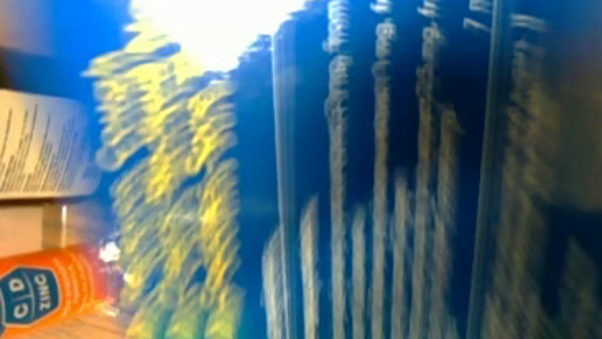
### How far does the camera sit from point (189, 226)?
The depth is 7.2 centimetres.

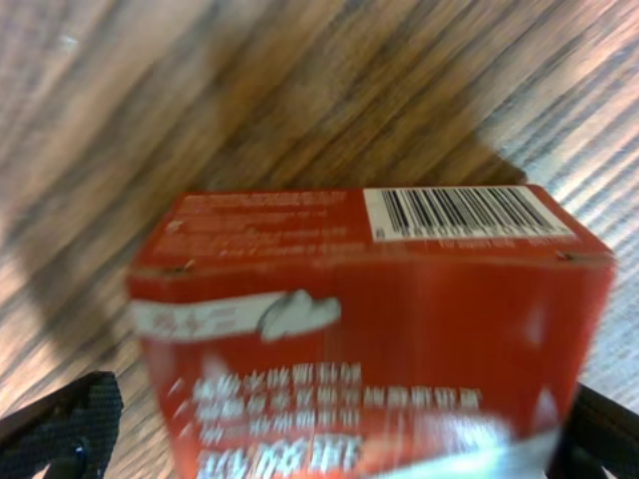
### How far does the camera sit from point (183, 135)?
The depth is 8.2 centimetres.

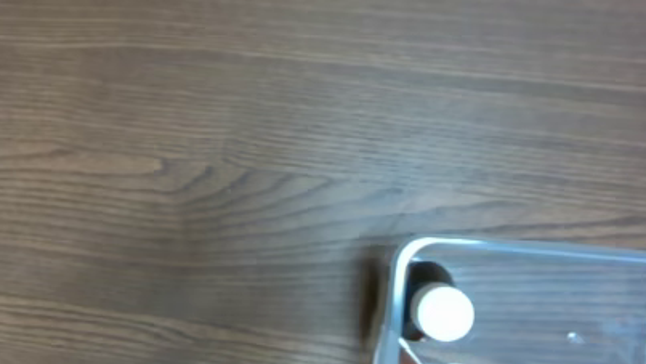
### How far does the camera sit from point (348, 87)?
The depth is 41.6 centimetres.

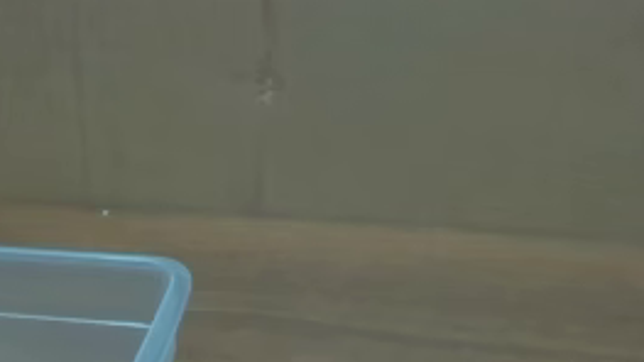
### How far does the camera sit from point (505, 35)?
The depth is 59.7 centimetres.

